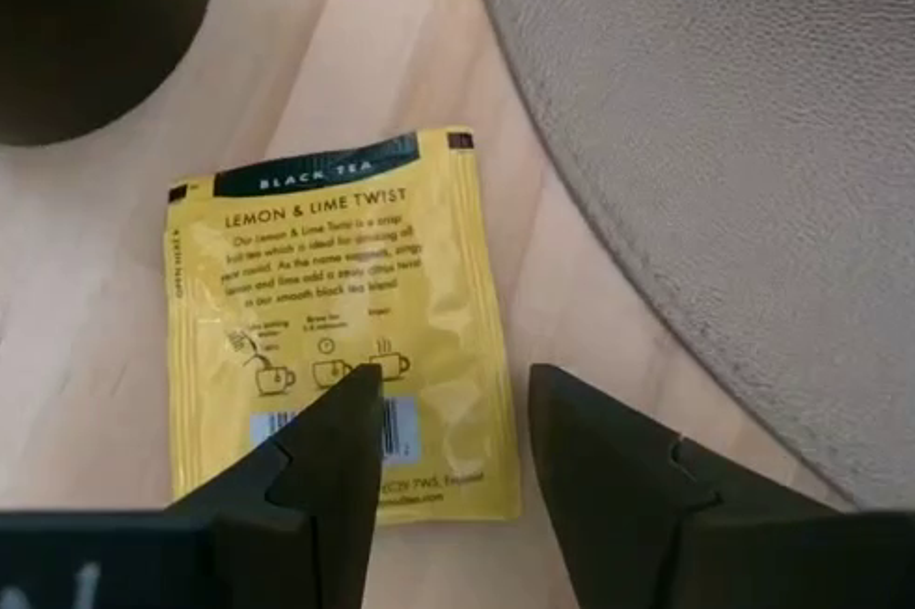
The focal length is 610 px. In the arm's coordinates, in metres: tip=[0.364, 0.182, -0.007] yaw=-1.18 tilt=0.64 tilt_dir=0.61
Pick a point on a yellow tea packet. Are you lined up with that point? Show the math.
Yellow tea packet: at (343, 323)
Spot straight below the gripper: (459, 395)
Offset right in the picture ≈ -0.020 m
Offset up in the picture ≈ 0.012 m
Picture right, in the arm's axes = (cos(yaw), sin(yaw)) = (cos(-1.18), sin(-1.18)) = (0.381, -0.925)
Picture up, in the arm's axes = (-sin(yaw), cos(yaw)) = (0.925, 0.381)
Move = offset right × picture right + offset up × picture up = -0.020 × (0.381, -0.925) + 0.012 × (0.925, 0.381) = (0.003, 0.023) m
Target = tip + move = (0.364, 0.182) + (0.003, 0.023) = (0.367, 0.205) m
Distance to move = √(0.003² + 0.023²) = 0.023 m
Lined up (within 0.02 m)? 0.023 ≥ 0.02, so no
